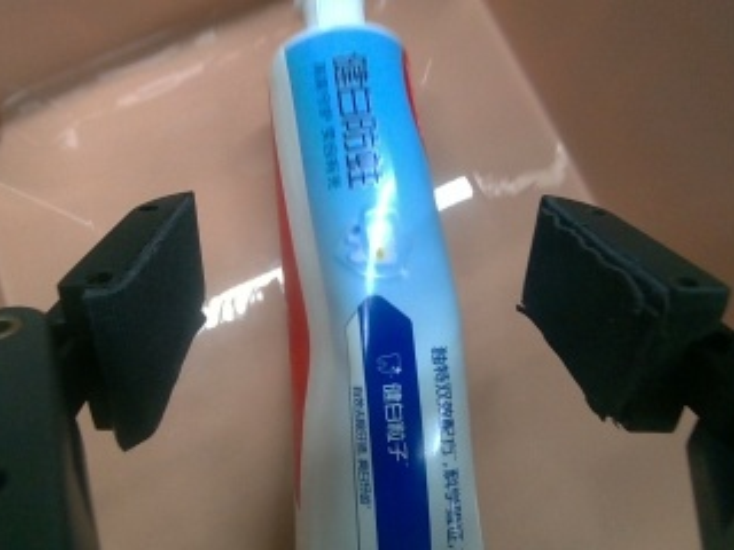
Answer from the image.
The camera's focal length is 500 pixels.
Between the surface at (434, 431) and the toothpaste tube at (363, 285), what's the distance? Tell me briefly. It's about 3.3cm.
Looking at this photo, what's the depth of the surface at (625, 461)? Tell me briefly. Looks like 14.1cm.
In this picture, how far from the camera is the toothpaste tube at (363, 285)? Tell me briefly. Roughly 10.3cm from the viewpoint.
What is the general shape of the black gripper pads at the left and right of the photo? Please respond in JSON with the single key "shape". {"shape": "blocky"}
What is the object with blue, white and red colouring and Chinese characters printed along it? A toothpaste tube
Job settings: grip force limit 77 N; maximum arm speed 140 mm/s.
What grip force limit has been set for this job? 77 N
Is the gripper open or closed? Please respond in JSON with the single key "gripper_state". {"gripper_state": "open"}
